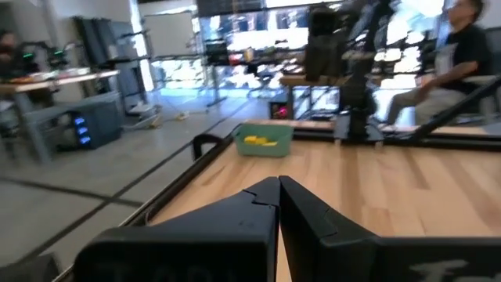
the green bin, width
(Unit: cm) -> 14.9
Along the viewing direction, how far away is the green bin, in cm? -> 65.9
